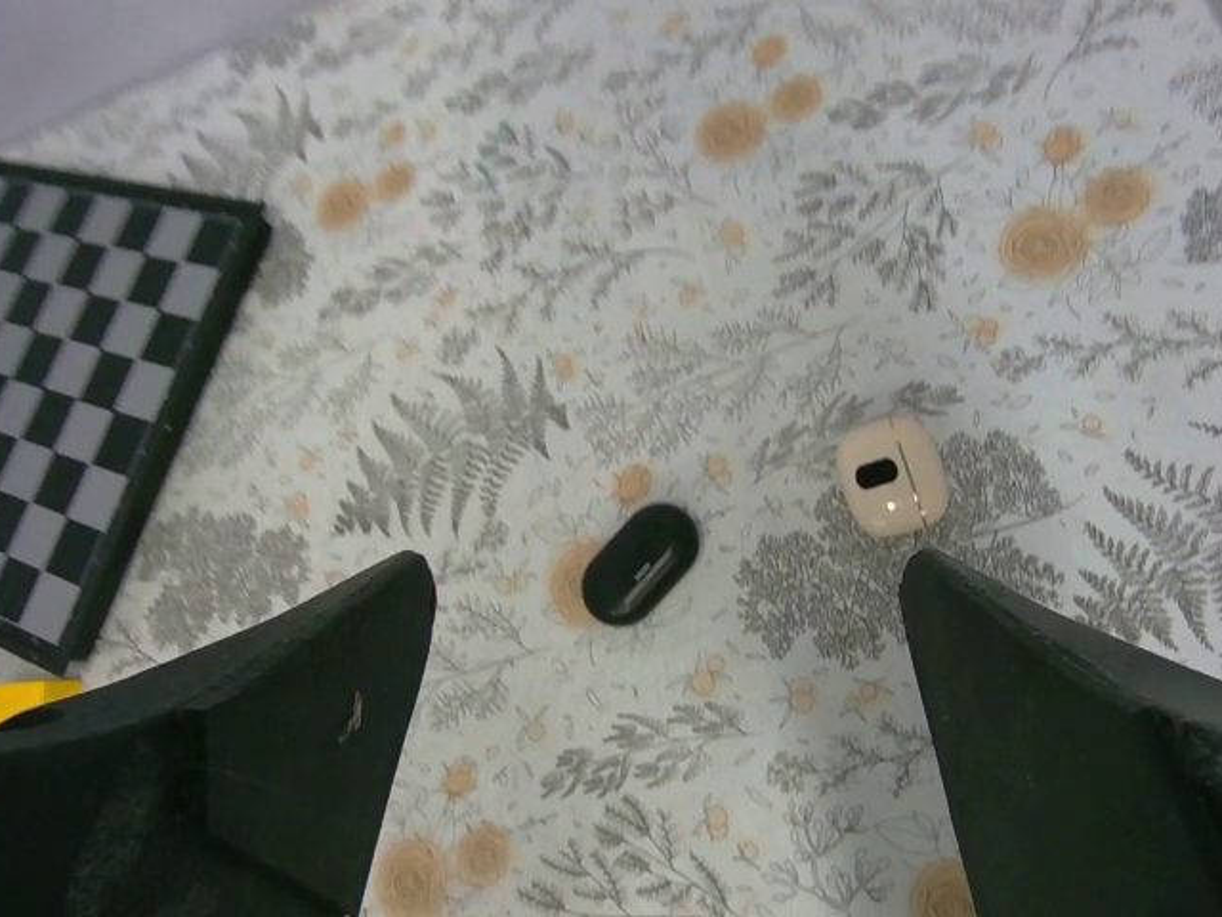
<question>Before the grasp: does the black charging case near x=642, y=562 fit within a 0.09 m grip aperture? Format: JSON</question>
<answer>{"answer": true}</answer>
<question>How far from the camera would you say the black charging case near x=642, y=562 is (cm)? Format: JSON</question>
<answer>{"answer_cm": 39.3}</answer>
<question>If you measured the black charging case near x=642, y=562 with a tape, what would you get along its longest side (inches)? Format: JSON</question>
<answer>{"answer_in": 2.6}</answer>
